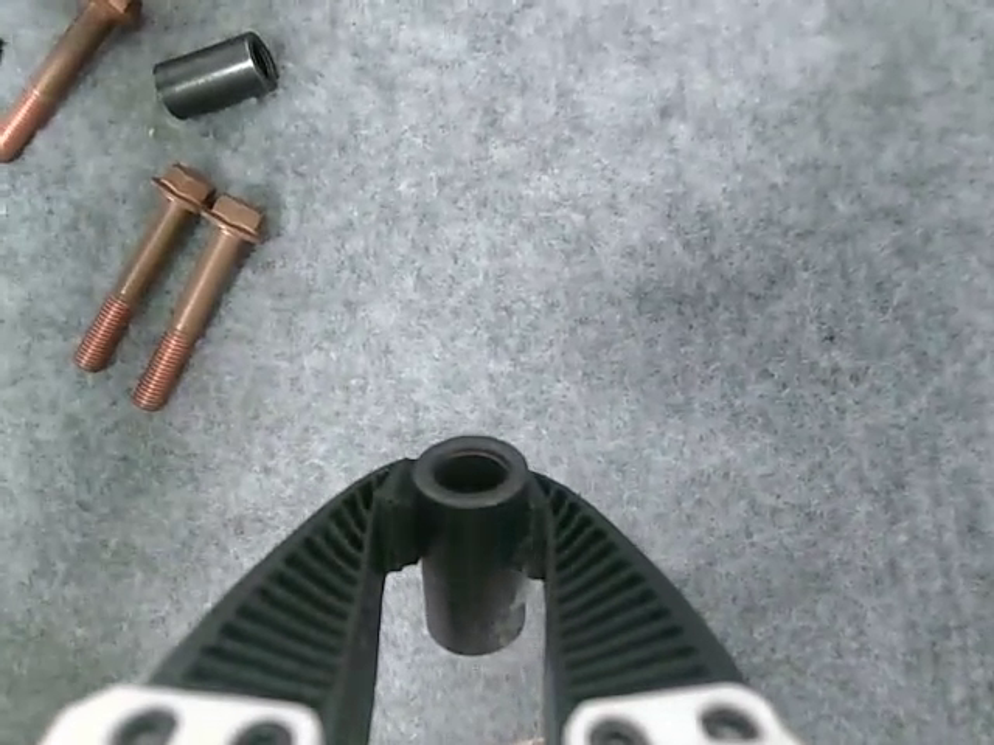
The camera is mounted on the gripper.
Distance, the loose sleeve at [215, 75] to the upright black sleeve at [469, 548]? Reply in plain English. Roughly 7.1 inches in a straight line.
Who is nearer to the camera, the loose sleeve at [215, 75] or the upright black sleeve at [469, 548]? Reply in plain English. The upright black sleeve is closest.
